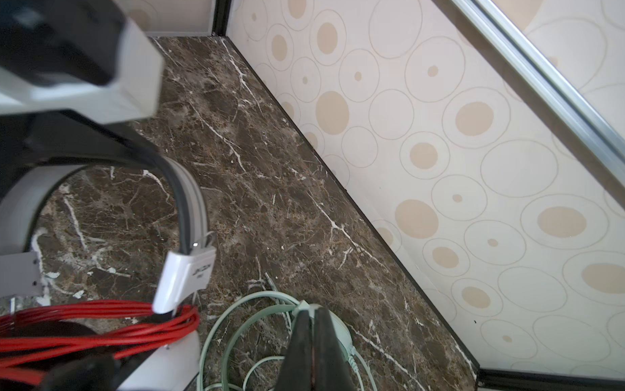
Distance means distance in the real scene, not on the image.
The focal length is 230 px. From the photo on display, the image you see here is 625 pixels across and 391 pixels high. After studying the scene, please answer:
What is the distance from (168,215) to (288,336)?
28.6 centimetres

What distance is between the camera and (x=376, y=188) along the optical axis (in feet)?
1.976

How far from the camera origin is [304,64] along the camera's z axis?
58.5cm

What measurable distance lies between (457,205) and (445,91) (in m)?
0.227

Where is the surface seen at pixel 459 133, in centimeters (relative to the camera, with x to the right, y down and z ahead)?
(28.4, -11.2, 43.6)

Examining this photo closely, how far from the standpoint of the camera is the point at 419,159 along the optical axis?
50.4 centimetres

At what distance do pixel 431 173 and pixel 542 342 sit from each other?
0.417m

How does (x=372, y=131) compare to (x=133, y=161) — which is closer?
(x=133, y=161)

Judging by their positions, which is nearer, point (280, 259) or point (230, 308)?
point (230, 308)

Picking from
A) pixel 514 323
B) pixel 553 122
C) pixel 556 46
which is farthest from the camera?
pixel 514 323

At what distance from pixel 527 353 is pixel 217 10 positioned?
1146 mm

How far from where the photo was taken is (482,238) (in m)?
0.488

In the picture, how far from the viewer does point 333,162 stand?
0.655 m

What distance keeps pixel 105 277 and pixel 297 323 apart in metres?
0.373

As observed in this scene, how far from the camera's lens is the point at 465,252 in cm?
52.4

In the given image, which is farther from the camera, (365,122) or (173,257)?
(365,122)

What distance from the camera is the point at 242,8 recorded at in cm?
62.8

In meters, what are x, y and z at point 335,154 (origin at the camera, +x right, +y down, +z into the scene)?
(0.064, -0.109, 0.640)

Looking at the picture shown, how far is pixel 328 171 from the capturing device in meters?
0.638

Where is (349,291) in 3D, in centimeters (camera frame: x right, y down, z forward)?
(8.1, 19.5, 49.9)

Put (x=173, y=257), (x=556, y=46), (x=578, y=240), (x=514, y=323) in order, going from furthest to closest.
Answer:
(x=514, y=323), (x=578, y=240), (x=556, y=46), (x=173, y=257)

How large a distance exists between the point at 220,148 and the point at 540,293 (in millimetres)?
721

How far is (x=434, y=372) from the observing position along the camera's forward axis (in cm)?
51.2
